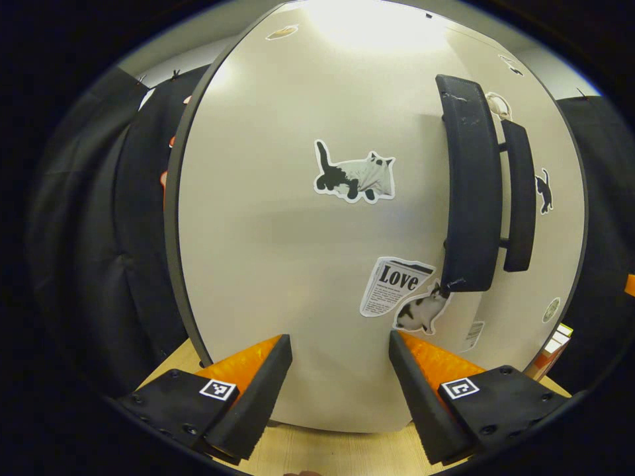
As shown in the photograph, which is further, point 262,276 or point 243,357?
point 262,276

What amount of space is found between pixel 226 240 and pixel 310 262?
6.8 centimetres

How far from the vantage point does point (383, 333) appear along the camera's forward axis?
0.15 meters

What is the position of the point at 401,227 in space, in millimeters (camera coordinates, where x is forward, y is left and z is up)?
(137, -57, 9)

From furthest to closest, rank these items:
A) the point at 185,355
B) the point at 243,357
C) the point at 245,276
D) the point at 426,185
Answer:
the point at 185,355, the point at 245,276, the point at 426,185, the point at 243,357

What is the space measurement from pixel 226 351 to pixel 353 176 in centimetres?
21.6

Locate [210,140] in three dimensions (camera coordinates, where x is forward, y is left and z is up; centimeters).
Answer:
(14.6, 9.4, 9.4)

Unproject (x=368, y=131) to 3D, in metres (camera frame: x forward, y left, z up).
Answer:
(0.129, -0.034, 0.086)

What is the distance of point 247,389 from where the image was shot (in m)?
0.07

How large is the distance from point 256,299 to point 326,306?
0.06 meters

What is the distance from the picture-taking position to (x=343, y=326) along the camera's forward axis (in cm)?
15.3

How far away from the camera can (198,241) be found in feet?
0.52

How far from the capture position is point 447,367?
0.257ft

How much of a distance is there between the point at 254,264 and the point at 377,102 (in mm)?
168

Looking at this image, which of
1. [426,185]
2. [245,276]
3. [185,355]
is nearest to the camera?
[426,185]

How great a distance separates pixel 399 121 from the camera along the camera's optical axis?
4.91 inches

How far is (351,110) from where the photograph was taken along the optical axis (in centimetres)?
12.8

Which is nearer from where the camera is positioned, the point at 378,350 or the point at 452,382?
the point at 452,382

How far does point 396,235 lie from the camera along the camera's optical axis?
5.43 inches

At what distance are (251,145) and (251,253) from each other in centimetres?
9.2

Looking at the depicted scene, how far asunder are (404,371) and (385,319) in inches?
2.19

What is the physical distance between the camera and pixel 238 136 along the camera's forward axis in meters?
0.14
